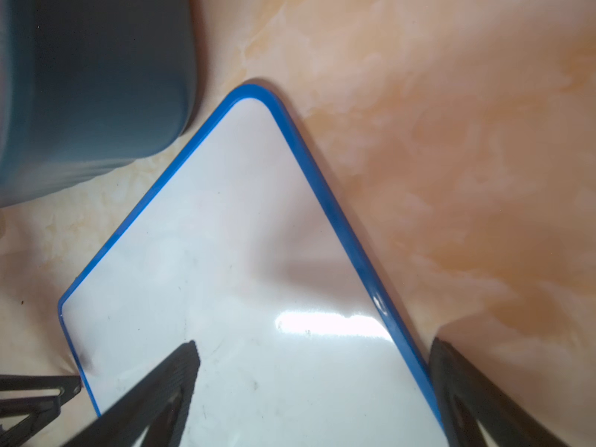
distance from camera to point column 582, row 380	7.7cm
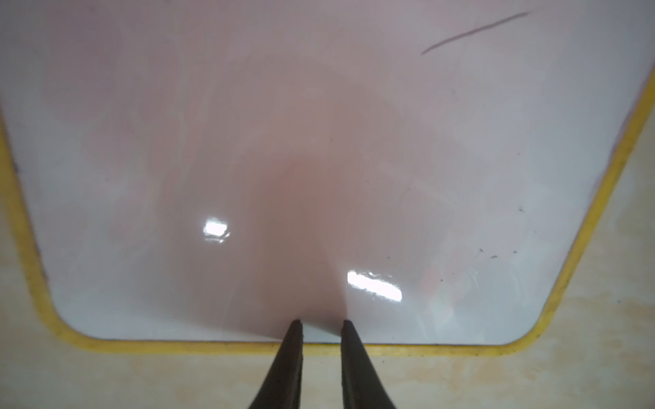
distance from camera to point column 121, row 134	7.0cm
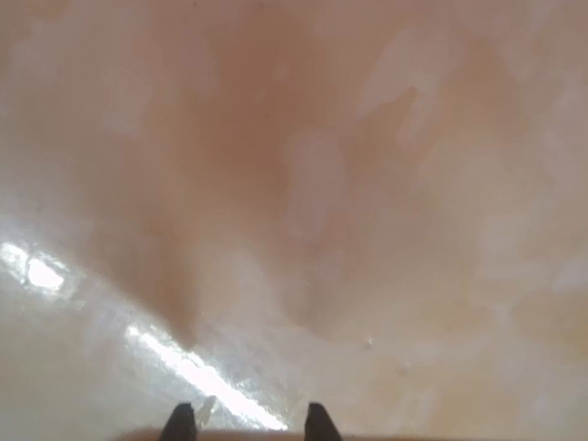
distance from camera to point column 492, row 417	14.1cm
